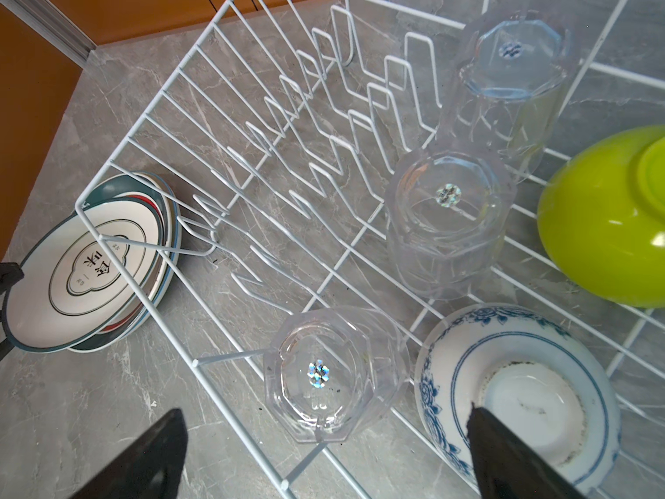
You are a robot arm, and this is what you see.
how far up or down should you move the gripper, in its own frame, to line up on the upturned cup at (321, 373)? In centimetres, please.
down: 3.9 centimetres
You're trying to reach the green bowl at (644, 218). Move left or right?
right
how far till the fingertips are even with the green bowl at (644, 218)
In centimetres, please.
around 9.0 centimetres
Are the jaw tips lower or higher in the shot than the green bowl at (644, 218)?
lower
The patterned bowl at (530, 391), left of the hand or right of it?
right
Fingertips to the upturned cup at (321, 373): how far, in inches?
around 2.7 inches
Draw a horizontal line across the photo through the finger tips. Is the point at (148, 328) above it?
yes
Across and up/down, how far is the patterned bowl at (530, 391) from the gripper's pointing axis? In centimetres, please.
right: 11.0 centimetres, then down: 4.3 centimetres
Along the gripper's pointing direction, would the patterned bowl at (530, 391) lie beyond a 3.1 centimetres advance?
yes
